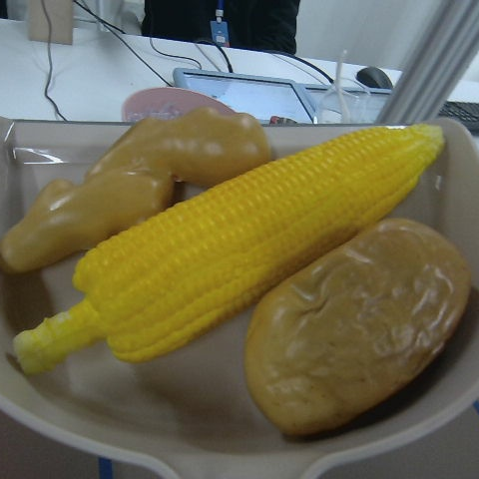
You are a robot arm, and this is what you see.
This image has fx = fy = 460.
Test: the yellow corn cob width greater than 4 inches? No
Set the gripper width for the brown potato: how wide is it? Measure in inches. ~2.0 inches
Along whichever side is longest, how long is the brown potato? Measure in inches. ~3.5 inches
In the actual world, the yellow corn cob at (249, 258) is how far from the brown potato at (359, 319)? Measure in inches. ~1.7 inches
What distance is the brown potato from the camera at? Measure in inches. ~6.0 inches
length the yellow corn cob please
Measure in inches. ~8.0 inches
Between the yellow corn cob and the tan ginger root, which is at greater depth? The tan ginger root
